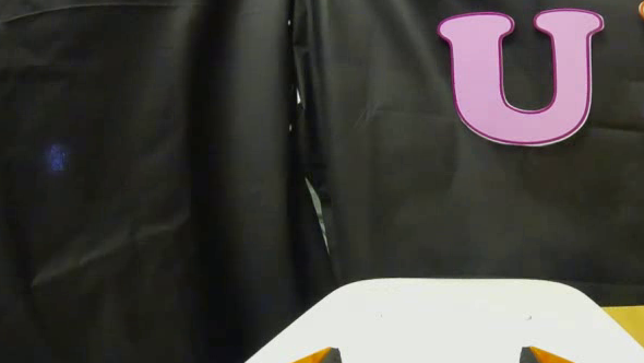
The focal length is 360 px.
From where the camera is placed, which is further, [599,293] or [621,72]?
[599,293]

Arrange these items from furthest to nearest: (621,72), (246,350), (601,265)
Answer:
1. (246,350)
2. (601,265)
3. (621,72)

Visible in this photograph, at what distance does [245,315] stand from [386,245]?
1.108ft

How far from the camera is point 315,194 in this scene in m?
0.784

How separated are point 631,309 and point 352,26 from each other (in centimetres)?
81.2

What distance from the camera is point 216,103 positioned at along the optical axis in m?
0.590

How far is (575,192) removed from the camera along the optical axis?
0.470 meters

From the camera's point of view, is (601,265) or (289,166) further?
(289,166)

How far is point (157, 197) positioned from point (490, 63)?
594mm

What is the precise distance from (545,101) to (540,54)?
0.097 metres

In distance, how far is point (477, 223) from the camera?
1.907 ft

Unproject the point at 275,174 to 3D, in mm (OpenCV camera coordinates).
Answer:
(-92, -16, 683)

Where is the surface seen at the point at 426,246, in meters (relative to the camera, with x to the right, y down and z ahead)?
(0.202, 0.146, 0.651)

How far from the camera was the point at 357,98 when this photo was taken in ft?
2.255

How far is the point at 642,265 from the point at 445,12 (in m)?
0.680

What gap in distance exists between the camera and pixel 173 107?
0.511 metres

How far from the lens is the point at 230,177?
62.6cm

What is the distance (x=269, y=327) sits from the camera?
68.4 cm

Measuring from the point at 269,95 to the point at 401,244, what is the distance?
425mm

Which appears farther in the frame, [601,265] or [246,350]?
[246,350]

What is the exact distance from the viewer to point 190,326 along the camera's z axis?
0.525 meters

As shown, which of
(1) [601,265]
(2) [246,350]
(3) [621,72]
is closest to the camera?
(3) [621,72]

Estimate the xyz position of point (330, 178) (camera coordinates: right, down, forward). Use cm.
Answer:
(1.7, -0.6, 74.6)
